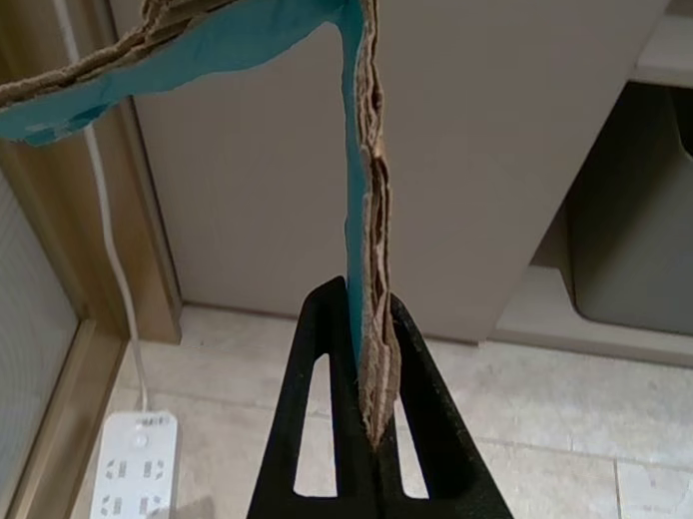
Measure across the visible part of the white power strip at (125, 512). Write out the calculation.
Physical size ≈ 8.6 cm
Edges: (91, 510), (169, 515)
Apparent size = √((169 − 91)² + (515 − 510)²) = 78 px
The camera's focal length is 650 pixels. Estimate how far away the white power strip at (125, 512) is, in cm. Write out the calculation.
Distance = focal length × physical size / apparent size = 650 × 8.6 / 78 = 71.7 cm
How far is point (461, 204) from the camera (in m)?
0.626
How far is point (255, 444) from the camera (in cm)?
78.9
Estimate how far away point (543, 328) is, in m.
0.825
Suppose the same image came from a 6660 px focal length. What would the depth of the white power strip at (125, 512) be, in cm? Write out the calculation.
Distance = focal length × physical size / apparent size = 6660 × 8.6 / 78 = 734.3 cm
